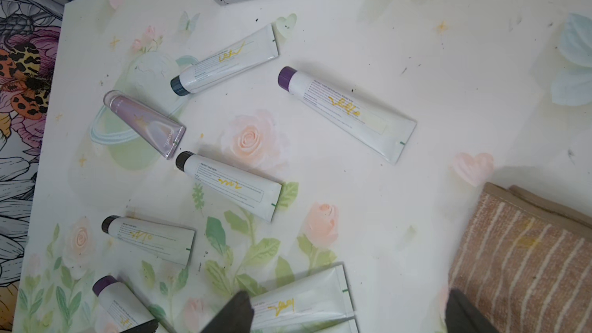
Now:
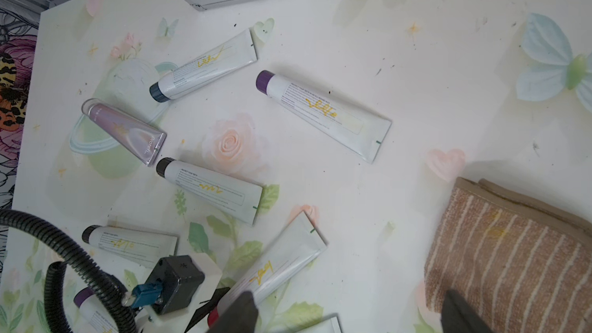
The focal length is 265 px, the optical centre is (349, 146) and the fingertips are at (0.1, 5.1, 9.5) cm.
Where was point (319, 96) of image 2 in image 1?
[343, 94]
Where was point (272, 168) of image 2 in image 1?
[291, 165]
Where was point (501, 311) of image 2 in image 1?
[530, 324]
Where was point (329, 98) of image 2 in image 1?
[353, 96]
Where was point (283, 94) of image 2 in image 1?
[306, 91]
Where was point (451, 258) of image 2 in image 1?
[478, 266]
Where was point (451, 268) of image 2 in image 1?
[477, 276]
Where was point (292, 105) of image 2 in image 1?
[314, 103]
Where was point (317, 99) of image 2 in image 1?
[340, 97]
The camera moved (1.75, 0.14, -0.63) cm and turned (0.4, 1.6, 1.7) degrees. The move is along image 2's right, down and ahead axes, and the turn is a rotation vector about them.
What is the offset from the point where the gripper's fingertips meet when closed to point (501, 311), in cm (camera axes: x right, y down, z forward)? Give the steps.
In image 1: (530, 324)
Lens distortion: small
Without the rotation = (530, 324) rotated by (-0.4, -1.6, -1.7) degrees = (525, 318)
Parallax in x = 525 - 501 = 24 px
Pixels from centre = 525 - 349 = 176 px
Depth = (focal length × move right - pixels from centre × move ahead) / parallax = (265 × 1.75 - 176 × (-0.63)) / 24 = (463.75 - (-110.88)) / 24 = 574.63 / 24 = 23.9 cm
Right of the camera ≈ 13.8 cm
Down from the camera ≈ 13.9 cm
From the fingertips = (right, down, depth) - fingertips = (13.8, 13.9, 23.9) - (0.1, 5.1, 9.5) = (13.7, 8.8, 14.4) cm
Would closing now pinch that exact spot? no
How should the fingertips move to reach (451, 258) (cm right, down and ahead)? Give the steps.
In image 1: (478, 266)
Lens distortion: small
Without the rotation = (478, 266) rotated by (-0.4, -1.6, -1.7) degrees = (473, 263)
Parallax in x = 473 - 451 = 22 px
Pixels from centre = 473 - 349 = 124 px
Depth = (focal length × move right - pixels from centre × move ahead) / parallax = (265 × 1.75 - 124 × (-0.63)) / 22 = (463.75 - (-78.12)) / 22 = 541.87 / 22 = 24.6 cm
Right of the camera ≈ 9.6 cm
Down from the camera ≈ 9.7 cm
From the fingertips = (right, down, depth) - fingertips = (9.6, 9.7, 24.6) - (0.1, 5.1, 9.5) = (9.5, 4.6, 15.1) cm
Would closing now pinch that exact spot? no
